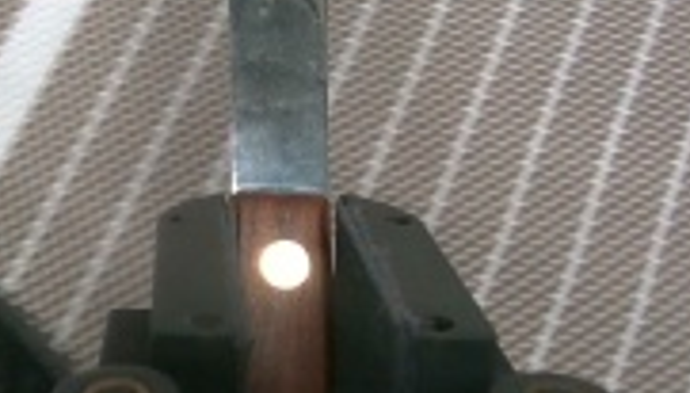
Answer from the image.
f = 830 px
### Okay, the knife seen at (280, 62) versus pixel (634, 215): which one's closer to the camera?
the knife seen at (280, 62)

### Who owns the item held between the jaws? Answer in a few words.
Can't tell from the photo.

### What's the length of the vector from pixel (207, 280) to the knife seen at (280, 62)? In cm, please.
3.1 cm

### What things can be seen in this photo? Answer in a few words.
A flat metal tool with a wooden handle, black gripper jaws, and a striped woven surface.

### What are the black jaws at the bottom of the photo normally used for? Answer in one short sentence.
They are used to grip and hold objects.

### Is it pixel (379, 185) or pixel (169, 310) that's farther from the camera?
pixel (379, 185)

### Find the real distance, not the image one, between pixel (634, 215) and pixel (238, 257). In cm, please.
9.8 cm

